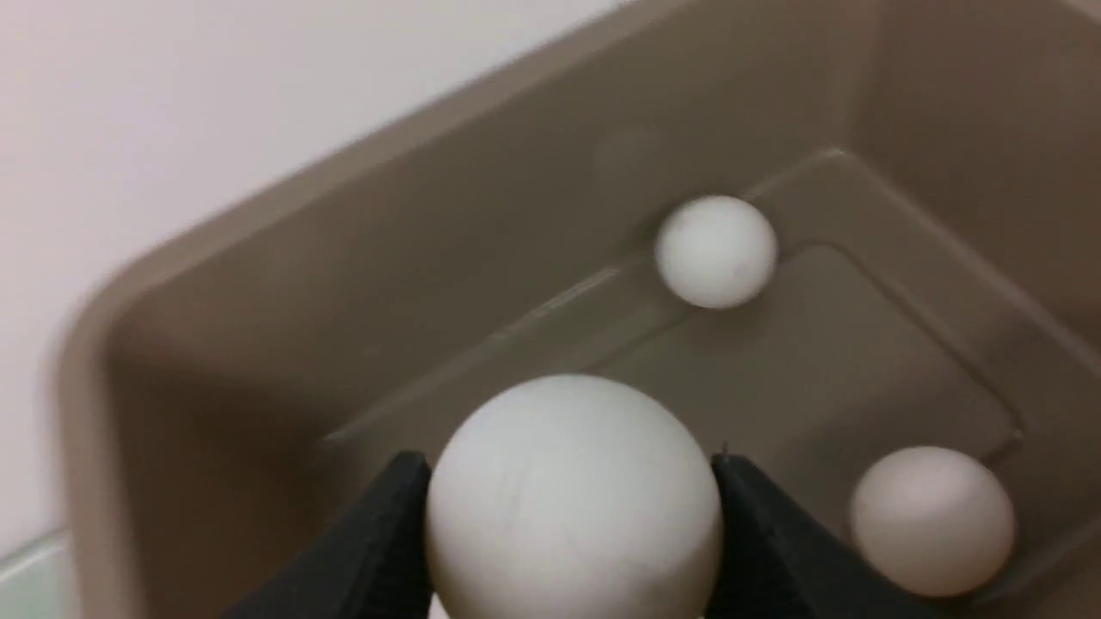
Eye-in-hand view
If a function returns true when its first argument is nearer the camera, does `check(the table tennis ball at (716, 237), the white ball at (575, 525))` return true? no
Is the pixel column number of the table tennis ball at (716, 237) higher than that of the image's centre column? yes
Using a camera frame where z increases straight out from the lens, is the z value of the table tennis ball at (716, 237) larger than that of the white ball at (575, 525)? yes
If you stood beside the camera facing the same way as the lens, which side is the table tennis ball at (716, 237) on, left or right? right
